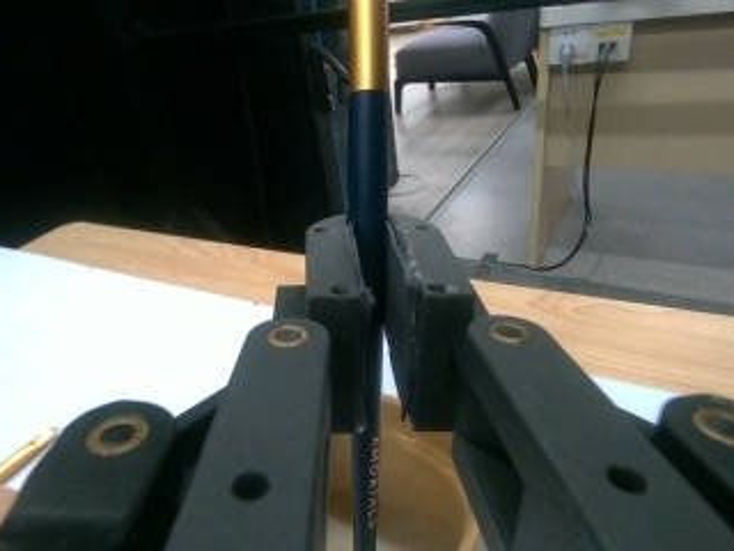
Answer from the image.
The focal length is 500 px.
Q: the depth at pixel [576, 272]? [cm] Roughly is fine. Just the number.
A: 158
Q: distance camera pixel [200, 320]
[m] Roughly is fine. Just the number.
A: 0.36
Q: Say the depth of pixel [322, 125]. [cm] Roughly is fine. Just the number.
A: 147
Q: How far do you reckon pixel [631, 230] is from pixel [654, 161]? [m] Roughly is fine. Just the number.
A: 0.50
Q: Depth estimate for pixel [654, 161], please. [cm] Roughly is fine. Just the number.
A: 129
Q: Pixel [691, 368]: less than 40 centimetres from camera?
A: Yes.
